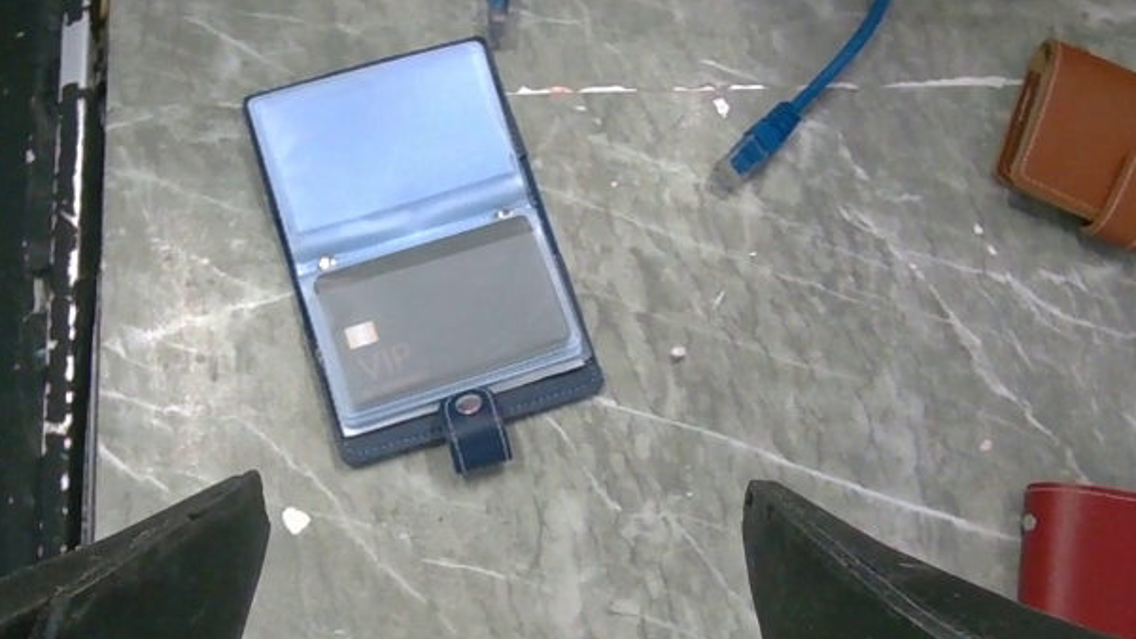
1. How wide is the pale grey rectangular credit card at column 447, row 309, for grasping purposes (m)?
0.055 m
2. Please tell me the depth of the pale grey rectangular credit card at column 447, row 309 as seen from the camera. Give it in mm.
310 mm
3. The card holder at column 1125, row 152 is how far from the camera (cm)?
34.0 cm
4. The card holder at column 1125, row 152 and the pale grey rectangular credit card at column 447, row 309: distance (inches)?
11.5 in
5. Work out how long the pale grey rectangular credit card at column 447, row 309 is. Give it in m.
0.086 m
